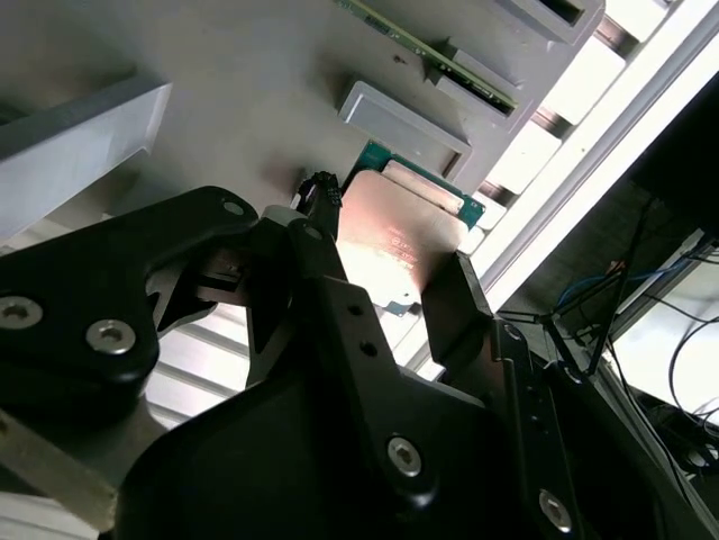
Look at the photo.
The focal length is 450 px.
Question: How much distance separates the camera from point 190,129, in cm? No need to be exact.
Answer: approximately 20 centimeters

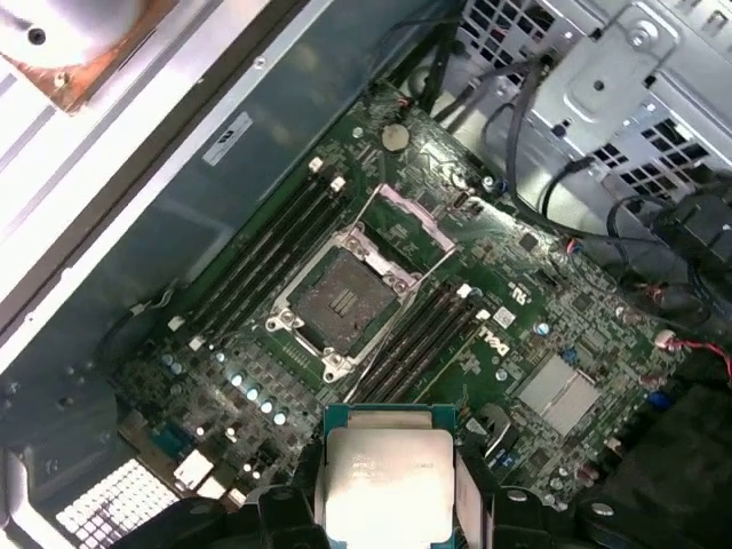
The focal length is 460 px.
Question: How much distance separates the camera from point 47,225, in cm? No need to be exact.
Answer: approximately 35 centimeters

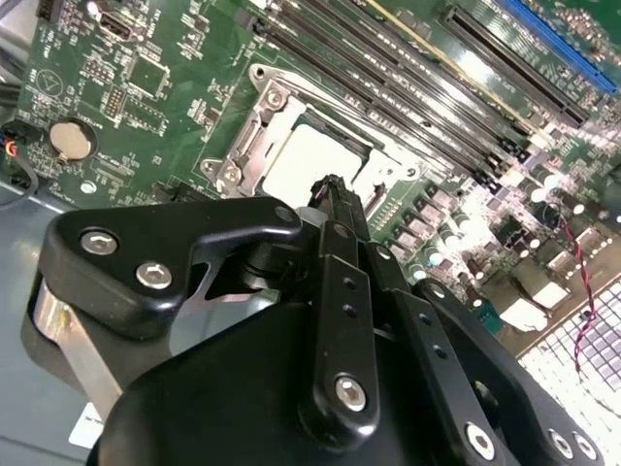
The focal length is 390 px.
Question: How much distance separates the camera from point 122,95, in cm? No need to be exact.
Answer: approximately 19 centimeters

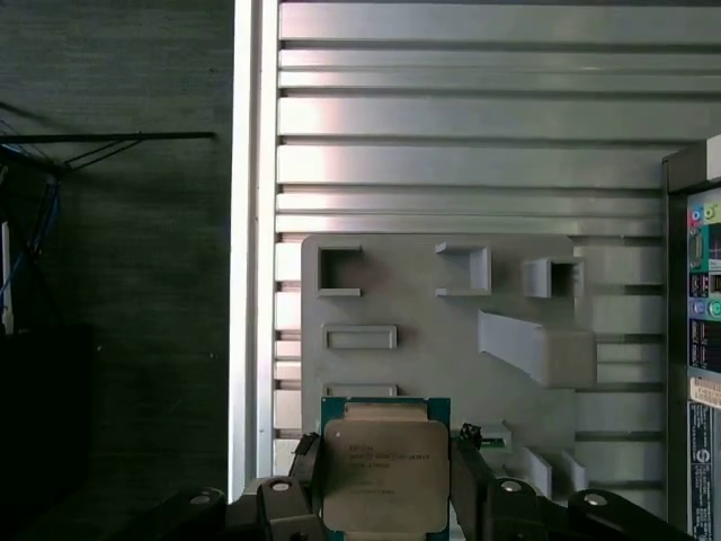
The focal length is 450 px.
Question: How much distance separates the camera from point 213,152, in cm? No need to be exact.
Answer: approximately 120 centimeters

